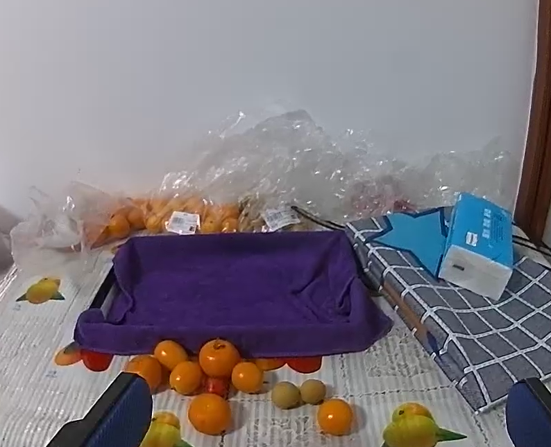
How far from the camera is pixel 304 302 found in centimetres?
52.3

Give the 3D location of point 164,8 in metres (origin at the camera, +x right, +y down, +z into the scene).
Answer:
(-0.194, -0.362, 0.641)

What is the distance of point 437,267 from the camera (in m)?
0.531

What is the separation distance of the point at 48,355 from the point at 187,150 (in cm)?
42.6

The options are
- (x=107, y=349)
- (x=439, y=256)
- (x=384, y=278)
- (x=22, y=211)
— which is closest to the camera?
(x=107, y=349)

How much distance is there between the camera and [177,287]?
56.9 centimetres

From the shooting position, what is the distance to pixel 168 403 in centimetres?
40.3

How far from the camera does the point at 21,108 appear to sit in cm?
71.3

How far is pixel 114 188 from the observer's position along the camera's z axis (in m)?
0.785

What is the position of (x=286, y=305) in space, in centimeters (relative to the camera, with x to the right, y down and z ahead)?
(1.3, 10.1, 52.2)

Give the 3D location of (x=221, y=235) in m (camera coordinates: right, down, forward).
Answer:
(-0.079, 0.017, 0.626)

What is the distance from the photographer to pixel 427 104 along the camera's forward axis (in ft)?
2.298

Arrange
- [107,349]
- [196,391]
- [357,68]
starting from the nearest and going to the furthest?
[196,391]
[107,349]
[357,68]

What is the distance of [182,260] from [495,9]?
674mm

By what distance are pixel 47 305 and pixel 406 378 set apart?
496 millimetres

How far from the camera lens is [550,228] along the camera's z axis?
706 mm

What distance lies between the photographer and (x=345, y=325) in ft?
1.442

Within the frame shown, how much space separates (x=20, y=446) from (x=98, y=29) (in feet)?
2.121

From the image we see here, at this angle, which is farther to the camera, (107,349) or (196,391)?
(107,349)

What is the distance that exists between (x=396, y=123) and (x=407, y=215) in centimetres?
19.7

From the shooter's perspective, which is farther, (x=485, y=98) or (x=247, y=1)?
(x=485, y=98)

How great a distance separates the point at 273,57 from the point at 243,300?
1.319 ft

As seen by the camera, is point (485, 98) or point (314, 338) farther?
point (485, 98)
